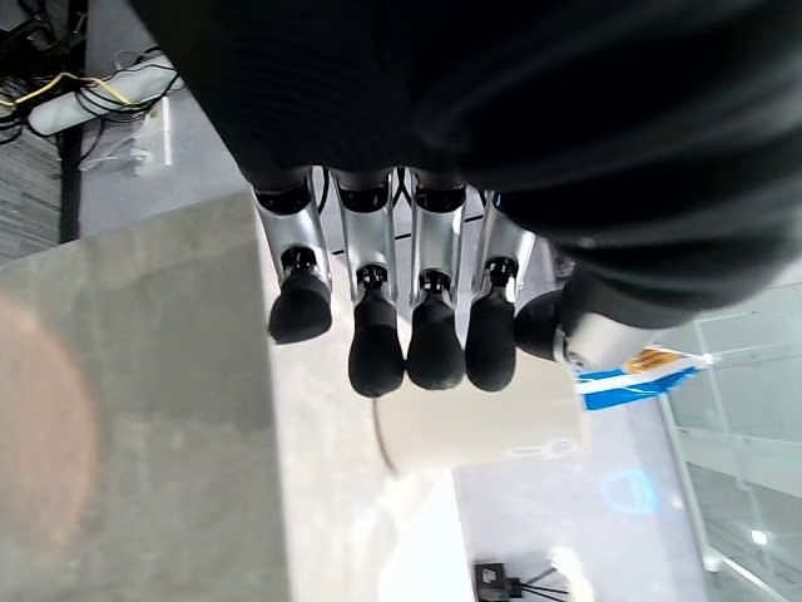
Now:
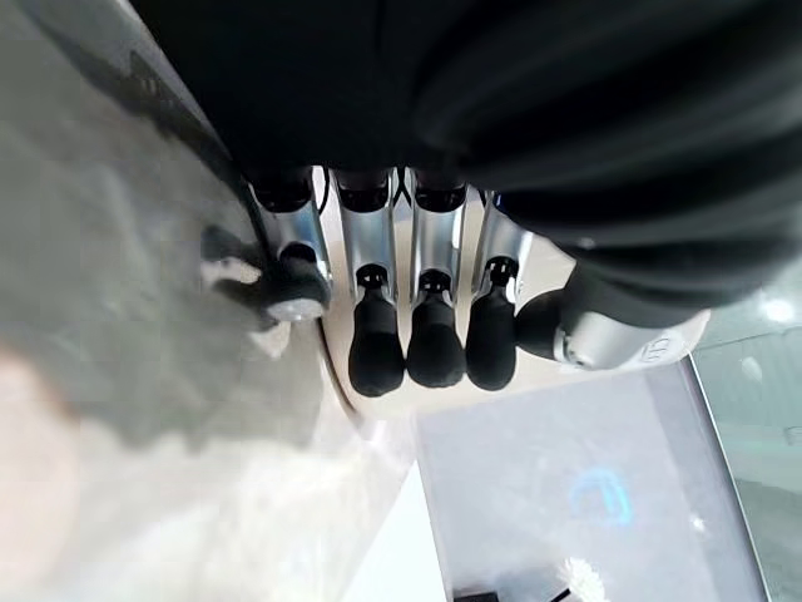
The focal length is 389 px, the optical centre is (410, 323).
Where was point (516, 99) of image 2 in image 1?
on the gripper
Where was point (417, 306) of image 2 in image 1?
on the gripper
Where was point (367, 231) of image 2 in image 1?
moved
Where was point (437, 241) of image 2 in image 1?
moved
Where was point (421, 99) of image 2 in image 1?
on the gripper
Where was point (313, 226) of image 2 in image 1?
on the gripper
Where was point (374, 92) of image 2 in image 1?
on the gripper
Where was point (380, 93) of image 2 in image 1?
on the gripper
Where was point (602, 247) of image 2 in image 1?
on the gripper
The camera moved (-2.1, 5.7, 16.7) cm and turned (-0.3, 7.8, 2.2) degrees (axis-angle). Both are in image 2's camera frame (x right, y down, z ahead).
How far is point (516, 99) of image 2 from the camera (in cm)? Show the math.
In image 1: it moves with the camera, so can't triangulate
Depth ~ 5.5 cm
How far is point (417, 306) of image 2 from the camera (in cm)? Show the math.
In image 1: it moves with the camera, so can't triangulate
Depth ~ 13.7 cm
